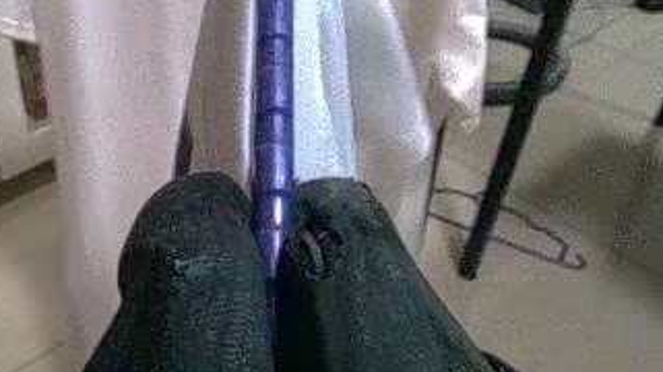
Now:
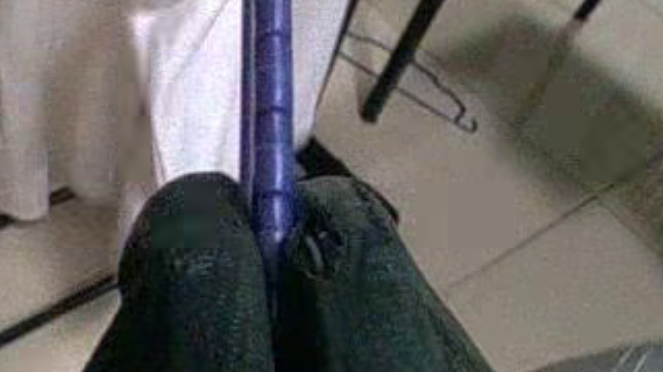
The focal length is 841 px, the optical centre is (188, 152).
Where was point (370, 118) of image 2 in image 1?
[469, 275]
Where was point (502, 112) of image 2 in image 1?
[606, 241]
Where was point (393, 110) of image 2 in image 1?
[491, 261]
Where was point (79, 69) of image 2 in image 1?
hidden
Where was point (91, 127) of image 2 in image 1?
hidden
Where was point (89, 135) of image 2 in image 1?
hidden
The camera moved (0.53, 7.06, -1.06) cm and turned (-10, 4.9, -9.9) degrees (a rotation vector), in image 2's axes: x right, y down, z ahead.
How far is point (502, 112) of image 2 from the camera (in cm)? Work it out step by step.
Match in image 1: (606, 241)
Lens distortion: small
Corrected for the turn = (606, 241) rotated by (10, -4.9, 9.9) degrees = (508, 155)
Shift in y = 155 − 112 = 43 px
Pixels from centre = 155 − 152 = 3 px
Depth = (focal length × move down − pixels from centre × move ahead) ÷ shift = (841 × 7.06 − 3 × (-1.06)) ÷ 43 = (5937.46 − (-3.18)) ÷ 43 = 5940.64 ÷ 43 = 138.2 cm
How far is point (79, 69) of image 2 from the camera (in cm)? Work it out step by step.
Match in image 1: hidden, so can't triangulate
Estimated depth ≈ 89.1 cm
